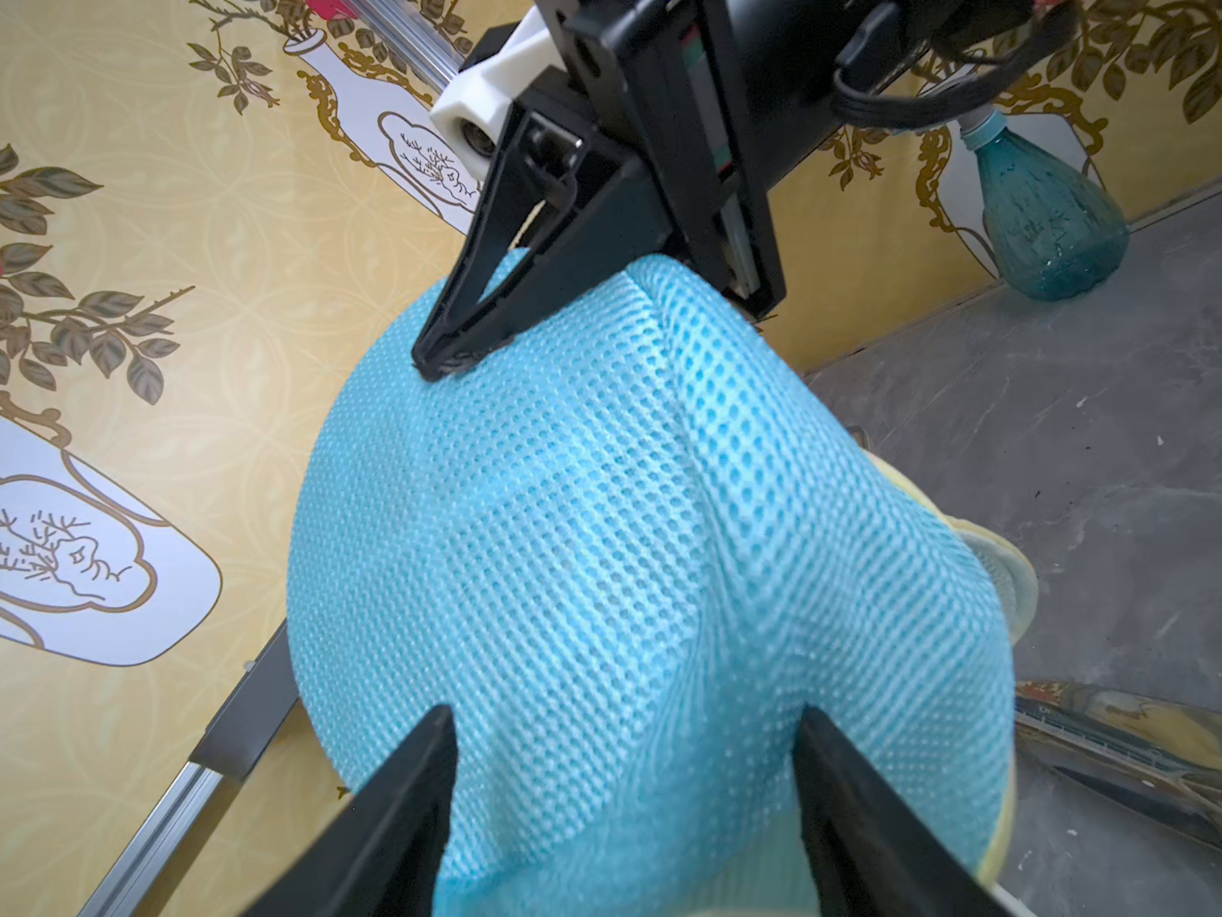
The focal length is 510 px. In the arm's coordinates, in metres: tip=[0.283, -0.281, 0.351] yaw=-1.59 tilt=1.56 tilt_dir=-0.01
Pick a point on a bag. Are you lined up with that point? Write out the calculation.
Bag: pixel (632, 556)
Spot straight below the gripper: (625, 740)
Gap right in the image ≈ 0.020 m
Gap up in the image ≈ 0.020 m
Image right, in the arm's axes = (cos(yaw), sin(yaw)) = (cos(-1.59), sin(-1.59)) = (-0.019, -1.000)
Image up, in the arm's axes = (-sin(yaw), cos(yaw)) = (1.000, -0.019)
Move = gap right × image right + gap up × image up = 0.020 × (-0.019, -1.000) + 0.020 × (1.000, -0.019) = (0.020, -0.020) m
New position = tip + move = (0.283, -0.281) + (0.020, -0.020) = (0.303, -0.301) m
Distance to move = √(0.020² + (-0.020)²) = 0.028 m
Lined up (within 0.02 m)? 0.028 ≥ 0.02, so no
